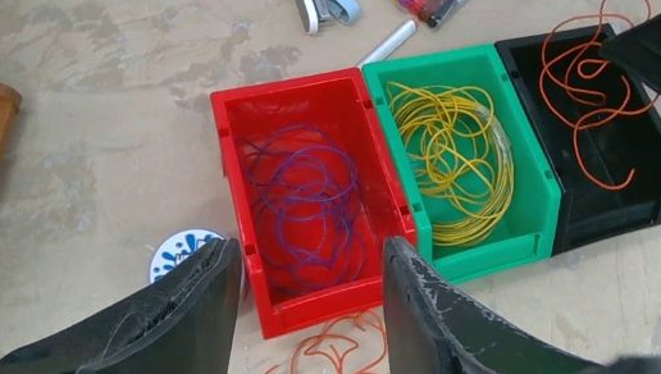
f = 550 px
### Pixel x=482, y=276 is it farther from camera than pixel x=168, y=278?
Yes.

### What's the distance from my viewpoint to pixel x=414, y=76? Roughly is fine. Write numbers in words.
Forty-five centimetres.

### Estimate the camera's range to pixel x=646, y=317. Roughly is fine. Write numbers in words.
Forty-eight centimetres.

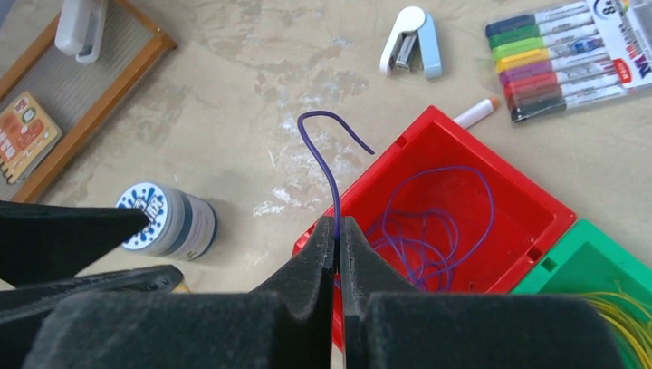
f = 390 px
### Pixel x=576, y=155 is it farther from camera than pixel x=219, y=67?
No.

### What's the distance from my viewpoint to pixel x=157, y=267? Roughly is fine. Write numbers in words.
Twenty-one centimetres.

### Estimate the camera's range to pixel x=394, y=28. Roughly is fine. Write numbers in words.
Thirty-six centimetres.

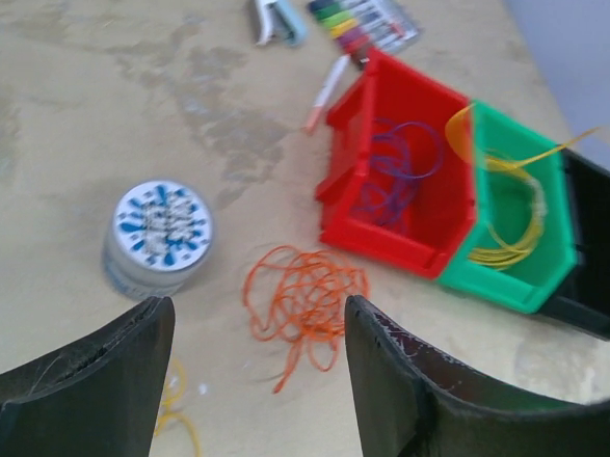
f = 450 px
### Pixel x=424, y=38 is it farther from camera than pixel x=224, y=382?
Yes.

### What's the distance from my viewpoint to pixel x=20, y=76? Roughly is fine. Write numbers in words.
Thirty-three centimetres.

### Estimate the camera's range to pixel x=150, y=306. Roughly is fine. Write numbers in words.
Twelve centimetres.

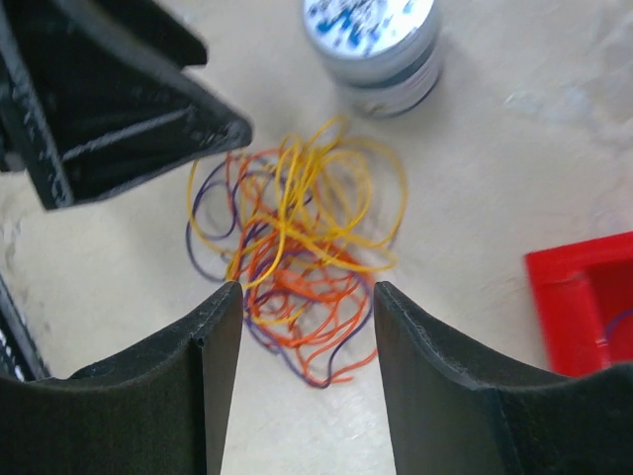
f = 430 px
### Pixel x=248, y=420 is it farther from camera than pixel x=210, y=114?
Yes.

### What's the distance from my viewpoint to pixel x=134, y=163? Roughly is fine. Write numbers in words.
Seventeen centimetres.

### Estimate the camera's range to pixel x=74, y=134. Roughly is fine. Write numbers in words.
Fifteen centimetres.

